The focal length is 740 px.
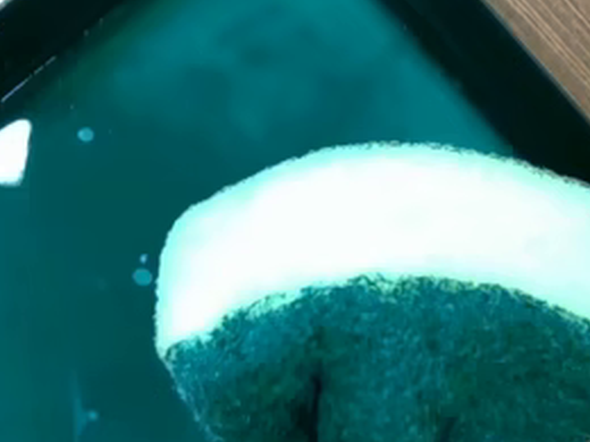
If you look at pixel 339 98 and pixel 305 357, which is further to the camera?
pixel 339 98

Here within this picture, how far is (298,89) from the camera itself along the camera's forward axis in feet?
0.835

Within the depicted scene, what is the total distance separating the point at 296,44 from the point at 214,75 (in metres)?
0.030

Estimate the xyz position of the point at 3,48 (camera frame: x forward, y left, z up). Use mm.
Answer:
(216, 81, 49)

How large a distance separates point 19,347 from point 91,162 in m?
0.061

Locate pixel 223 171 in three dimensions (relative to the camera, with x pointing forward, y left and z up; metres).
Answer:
(0.248, 0.023, 0.016)

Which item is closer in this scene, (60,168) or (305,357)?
(305,357)

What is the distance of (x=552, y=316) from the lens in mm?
66

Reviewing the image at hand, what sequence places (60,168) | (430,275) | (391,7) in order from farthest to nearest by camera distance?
(391,7), (60,168), (430,275)

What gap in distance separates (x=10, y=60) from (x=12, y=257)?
59 millimetres

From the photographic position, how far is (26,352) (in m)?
0.233

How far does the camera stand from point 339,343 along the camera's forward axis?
68 millimetres

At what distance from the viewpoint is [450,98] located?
0.263 meters

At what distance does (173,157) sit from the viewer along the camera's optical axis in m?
0.245

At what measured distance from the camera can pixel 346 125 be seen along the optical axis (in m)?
0.256

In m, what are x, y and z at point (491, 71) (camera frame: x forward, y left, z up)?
(0.246, -0.067, 0.051)

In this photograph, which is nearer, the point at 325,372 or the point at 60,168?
the point at 325,372

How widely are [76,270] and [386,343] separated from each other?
185 mm

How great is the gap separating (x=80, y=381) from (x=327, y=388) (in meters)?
0.179

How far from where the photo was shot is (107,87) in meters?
0.244

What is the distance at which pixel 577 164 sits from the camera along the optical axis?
0.244 m

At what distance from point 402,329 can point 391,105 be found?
0.200m

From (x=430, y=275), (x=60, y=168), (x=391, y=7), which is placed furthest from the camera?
(x=391, y=7)
